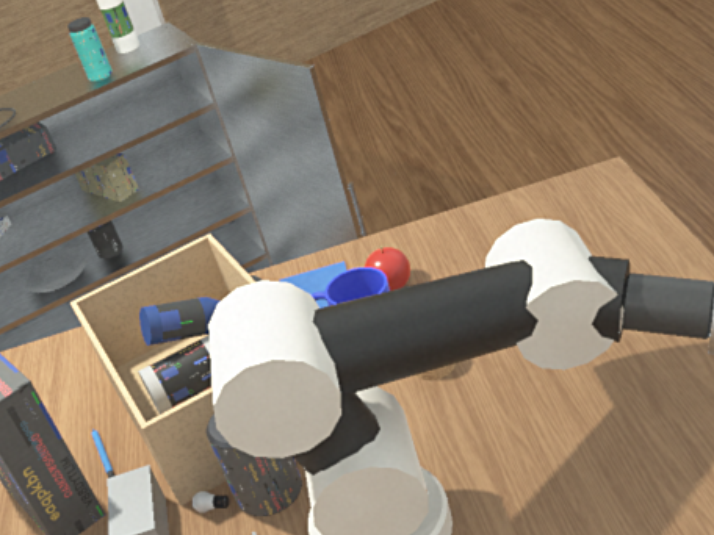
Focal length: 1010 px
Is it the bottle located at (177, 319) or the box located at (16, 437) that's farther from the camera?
That would be the bottle.
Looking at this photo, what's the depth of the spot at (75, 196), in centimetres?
Depth: 260 centimeters.
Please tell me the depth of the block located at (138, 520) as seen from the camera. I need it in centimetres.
Somewhere near 101 centimeters.
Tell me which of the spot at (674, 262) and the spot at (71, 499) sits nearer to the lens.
The spot at (71, 499) is closer to the camera.
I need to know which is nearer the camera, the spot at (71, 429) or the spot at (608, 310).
Going with the spot at (608, 310).
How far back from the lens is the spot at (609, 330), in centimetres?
97 centimeters, roughly.
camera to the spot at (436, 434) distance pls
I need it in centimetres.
Somewhere near 109 centimeters.
